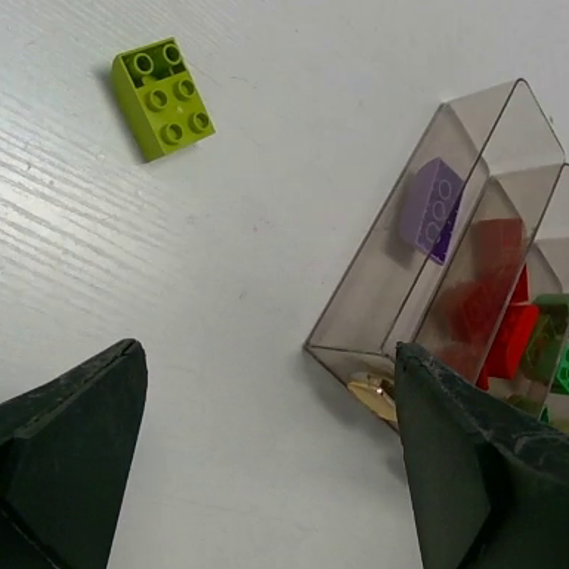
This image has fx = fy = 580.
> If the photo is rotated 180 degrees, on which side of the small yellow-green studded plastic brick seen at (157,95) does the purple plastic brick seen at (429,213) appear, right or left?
left
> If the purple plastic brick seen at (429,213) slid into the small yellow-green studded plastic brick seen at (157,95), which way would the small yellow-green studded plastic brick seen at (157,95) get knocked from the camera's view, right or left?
left
